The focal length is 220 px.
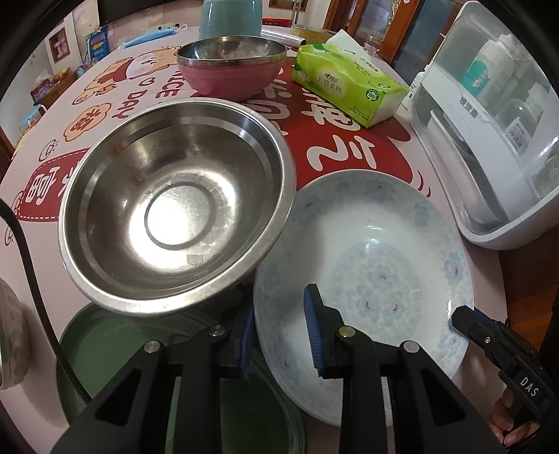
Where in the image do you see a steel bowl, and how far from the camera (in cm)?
(174, 206), 14.6 cm

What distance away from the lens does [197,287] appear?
0.080m

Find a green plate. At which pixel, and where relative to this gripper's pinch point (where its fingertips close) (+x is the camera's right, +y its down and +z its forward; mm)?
(114,356), offset (-104, 41, -40)

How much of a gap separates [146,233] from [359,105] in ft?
0.809

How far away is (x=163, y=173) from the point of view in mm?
148

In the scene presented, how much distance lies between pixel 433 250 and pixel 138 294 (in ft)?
0.680

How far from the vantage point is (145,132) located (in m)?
0.126

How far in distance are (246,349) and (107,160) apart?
15.4 centimetres

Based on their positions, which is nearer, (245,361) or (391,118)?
(245,361)

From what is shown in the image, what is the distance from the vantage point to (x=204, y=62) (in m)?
0.135

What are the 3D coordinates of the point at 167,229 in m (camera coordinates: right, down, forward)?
(-0.079, -0.005, 0.138)

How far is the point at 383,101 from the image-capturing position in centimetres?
18.1

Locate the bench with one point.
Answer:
(32, 118)

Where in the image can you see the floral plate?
(366, 244)

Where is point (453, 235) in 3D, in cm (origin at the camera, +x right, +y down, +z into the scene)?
(14.9, -0.1, 13.8)

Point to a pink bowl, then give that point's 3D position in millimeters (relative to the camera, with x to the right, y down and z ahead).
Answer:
(226, 77), at (-47, -147, 153)

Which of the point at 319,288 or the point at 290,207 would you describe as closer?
the point at 290,207

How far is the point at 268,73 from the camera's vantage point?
6.61 inches

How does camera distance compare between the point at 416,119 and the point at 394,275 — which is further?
the point at 416,119

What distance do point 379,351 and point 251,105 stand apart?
9.60 inches

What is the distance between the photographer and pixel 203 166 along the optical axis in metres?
0.151

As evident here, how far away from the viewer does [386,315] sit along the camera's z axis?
5.14 inches

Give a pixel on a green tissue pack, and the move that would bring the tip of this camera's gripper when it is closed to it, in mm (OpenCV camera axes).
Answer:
(346, 83), offset (76, -206, 56)
